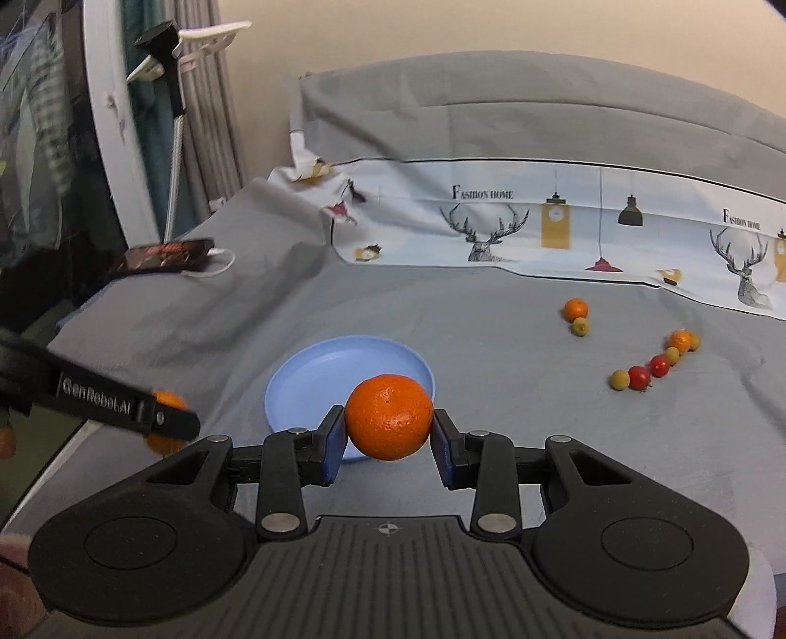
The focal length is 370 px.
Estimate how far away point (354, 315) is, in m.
0.57
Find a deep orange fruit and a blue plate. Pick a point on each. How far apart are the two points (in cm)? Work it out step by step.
Deep orange fruit: pixel (388, 413), depth ≈ 12.6 cm
Blue plate: pixel (318, 378), depth ≈ 44.8 cm
Offset across the image ≈ 9.5 cm
Depth offset = 44.8 - 12.6 = 32.2 cm
Total distance = sqrt(offset across the image^2 + depth offset^2) = sqrt(9.5^2 + 32.2^2) = 33.6 cm
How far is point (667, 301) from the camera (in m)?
0.50
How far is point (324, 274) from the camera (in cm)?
67.3
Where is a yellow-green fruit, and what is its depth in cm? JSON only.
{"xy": [620, 380], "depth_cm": 38.4}
